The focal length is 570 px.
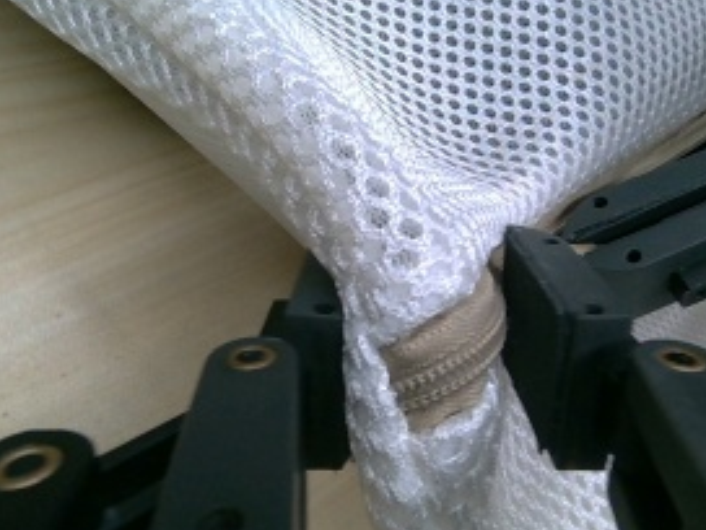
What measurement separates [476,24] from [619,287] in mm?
83

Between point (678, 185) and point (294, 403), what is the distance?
3.19 inches

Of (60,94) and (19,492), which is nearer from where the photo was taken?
(19,492)

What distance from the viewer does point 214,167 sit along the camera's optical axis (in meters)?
0.177

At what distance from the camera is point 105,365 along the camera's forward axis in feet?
0.454

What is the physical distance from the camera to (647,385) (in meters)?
0.065

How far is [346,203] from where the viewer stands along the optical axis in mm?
95

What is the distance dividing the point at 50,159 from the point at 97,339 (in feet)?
0.178

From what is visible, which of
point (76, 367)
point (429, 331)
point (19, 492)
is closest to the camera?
point (19, 492)

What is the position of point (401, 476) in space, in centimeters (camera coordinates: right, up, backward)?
(0.8, -3.3, -8.7)

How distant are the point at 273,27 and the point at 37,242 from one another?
3.36 inches

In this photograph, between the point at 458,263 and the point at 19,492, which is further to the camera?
the point at 458,263

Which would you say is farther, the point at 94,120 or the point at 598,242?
the point at 94,120

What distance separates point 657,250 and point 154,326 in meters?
0.118

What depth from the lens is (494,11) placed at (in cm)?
14.3

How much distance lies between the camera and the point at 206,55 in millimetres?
104

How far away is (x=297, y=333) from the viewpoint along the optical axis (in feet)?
0.277

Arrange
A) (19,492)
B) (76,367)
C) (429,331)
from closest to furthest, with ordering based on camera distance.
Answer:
(19,492)
(429,331)
(76,367)

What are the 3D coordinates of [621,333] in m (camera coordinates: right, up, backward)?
(0.038, -0.010, -0.076)

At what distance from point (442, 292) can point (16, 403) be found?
3.89 inches

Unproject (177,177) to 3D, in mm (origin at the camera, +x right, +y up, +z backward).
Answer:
(-51, 26, -171)

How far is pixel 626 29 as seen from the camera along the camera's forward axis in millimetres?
143

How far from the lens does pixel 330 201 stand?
96mm
